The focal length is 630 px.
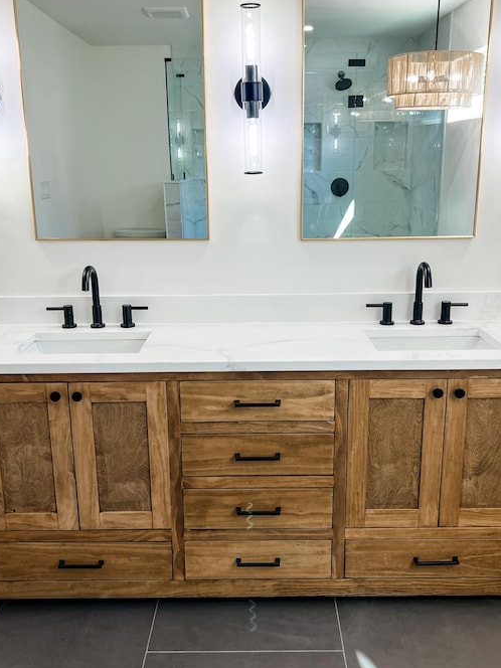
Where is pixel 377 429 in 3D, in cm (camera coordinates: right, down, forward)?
(42, 31, 207)

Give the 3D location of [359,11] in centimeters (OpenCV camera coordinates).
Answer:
(39, -115, 220)

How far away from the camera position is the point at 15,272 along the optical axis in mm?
2474

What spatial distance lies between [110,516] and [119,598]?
0.34 metres

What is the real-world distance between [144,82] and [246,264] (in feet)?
2.51

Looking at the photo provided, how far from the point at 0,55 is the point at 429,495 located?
2.17 metres

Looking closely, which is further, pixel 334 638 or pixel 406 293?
pixel 406 293

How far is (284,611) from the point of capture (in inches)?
87.2

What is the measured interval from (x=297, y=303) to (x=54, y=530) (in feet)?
3.94

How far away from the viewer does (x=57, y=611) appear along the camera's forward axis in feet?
7.36

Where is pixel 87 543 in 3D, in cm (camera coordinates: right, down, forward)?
(-56, 72, 218)

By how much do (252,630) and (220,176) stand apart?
5.30 ft

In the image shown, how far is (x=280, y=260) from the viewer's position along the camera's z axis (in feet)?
8.07

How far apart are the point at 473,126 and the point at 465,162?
0.43 ft

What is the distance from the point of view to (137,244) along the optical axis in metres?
2.45

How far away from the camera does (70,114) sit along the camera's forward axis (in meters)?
2.32

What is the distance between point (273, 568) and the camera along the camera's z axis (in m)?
2.19

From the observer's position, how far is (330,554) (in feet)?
7.16

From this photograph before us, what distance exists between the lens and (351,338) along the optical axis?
2237mm

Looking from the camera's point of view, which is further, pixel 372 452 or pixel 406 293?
pixel 406 293
